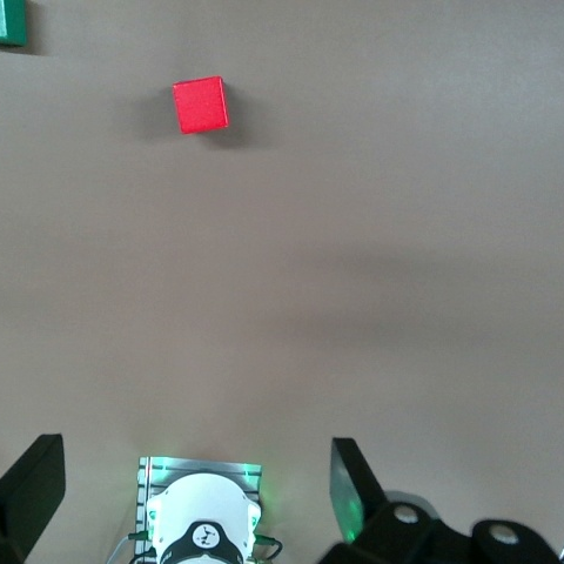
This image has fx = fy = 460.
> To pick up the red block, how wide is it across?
0.051 metres
